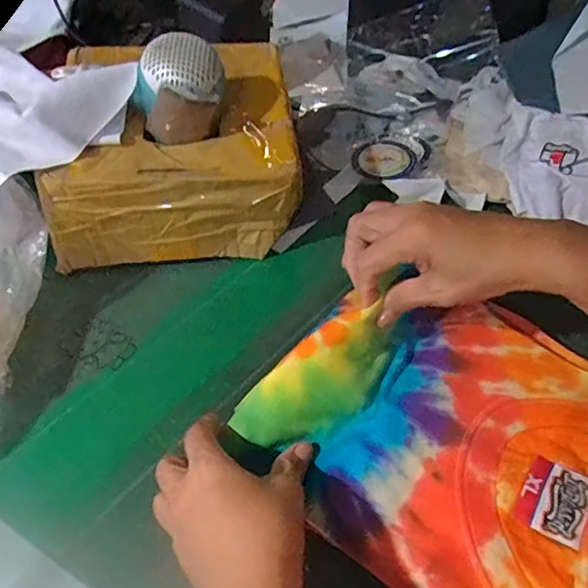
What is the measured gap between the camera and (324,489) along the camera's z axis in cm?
35.8

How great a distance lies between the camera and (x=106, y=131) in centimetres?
47.7

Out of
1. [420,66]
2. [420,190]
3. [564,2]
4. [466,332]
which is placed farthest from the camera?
[420,66]

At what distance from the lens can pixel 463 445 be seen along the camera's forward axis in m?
0.374

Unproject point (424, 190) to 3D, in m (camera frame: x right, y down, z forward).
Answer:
(0.138, -0.109, 0.587)

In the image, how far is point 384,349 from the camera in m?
0.413

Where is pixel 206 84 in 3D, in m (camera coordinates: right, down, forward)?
(-0.073, -0.174, 0.461)

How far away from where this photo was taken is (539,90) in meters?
0.578

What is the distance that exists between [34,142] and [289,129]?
21.4 cm

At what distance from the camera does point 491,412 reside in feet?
1.290

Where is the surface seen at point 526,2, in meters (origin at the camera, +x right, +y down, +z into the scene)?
(0.288, -0.362, 0.687)

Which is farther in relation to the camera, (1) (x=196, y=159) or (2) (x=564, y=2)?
(2) (x=564, y=2)

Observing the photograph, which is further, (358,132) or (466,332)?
(358,132)

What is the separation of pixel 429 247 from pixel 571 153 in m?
0.286

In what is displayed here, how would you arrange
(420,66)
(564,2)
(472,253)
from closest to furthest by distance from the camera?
(472,253)
(564,2)
(420,66)

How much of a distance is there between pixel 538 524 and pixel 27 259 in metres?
0.441

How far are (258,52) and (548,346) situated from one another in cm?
40.0

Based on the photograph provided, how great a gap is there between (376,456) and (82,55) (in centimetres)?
48.5

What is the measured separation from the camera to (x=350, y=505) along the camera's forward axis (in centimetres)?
35.4

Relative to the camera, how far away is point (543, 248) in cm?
33.6

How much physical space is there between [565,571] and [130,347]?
1.185 feet

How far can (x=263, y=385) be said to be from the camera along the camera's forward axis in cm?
38.1

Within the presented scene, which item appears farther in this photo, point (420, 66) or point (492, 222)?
point (420, 66)
